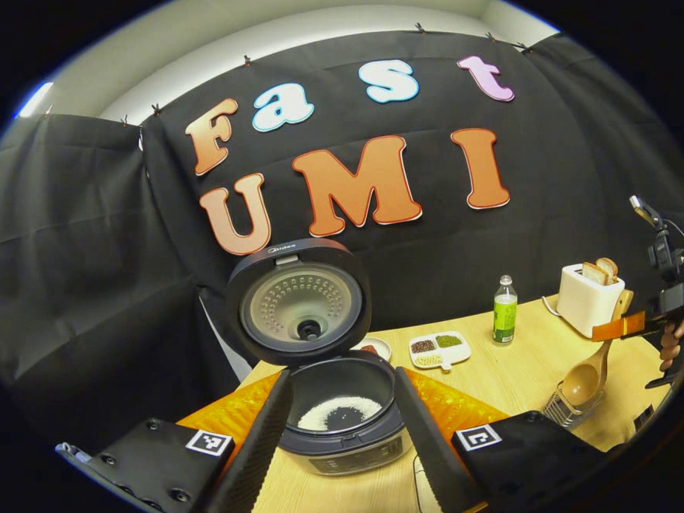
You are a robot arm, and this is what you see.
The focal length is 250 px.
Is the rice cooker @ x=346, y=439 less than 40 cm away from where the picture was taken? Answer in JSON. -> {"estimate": true}
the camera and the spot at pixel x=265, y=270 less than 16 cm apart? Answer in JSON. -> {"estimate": false}
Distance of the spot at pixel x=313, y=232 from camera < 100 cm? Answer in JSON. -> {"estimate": true}
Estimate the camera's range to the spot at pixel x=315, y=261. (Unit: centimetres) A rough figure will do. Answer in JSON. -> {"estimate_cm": 34}
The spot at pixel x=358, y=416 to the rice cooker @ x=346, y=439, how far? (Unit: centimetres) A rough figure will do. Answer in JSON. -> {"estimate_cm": 15}
